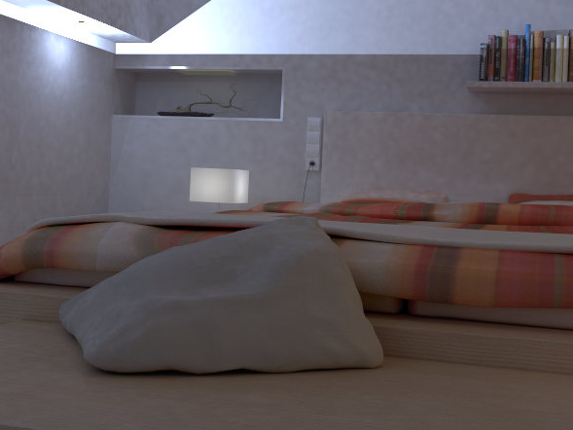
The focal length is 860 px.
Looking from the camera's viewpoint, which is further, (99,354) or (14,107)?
(14,107)

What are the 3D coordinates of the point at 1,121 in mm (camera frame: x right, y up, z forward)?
(-1306, 430, 3910)

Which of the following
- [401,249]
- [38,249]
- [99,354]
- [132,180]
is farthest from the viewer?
[132,180]

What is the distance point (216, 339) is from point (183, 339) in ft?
0.17

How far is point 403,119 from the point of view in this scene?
444cm

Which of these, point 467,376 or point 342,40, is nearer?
point 467,376

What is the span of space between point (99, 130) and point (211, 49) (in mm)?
782

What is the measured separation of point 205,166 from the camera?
4.84m

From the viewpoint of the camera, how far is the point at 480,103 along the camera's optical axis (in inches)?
175

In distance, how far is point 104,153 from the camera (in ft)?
16.1

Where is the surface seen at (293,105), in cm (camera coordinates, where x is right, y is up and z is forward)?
(4, 60, 470)

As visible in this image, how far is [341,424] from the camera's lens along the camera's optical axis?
1090mm

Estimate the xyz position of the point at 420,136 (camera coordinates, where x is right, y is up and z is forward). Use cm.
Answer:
(69, 40, 442)

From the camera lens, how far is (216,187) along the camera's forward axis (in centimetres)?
425

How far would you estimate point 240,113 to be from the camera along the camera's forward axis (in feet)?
16.7

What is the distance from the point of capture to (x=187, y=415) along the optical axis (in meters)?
1.09

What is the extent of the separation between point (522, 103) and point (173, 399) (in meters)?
3.58

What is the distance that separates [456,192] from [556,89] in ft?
2.28

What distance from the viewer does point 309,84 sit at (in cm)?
467

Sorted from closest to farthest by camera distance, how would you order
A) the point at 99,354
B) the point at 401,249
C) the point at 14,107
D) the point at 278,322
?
the point at 99,354
the point at 278,322
the point at 401,249
the point at 14,107

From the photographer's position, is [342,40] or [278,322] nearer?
[278,322]

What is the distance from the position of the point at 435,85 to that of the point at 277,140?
90 cm

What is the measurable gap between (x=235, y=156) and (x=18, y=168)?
4.03 feet
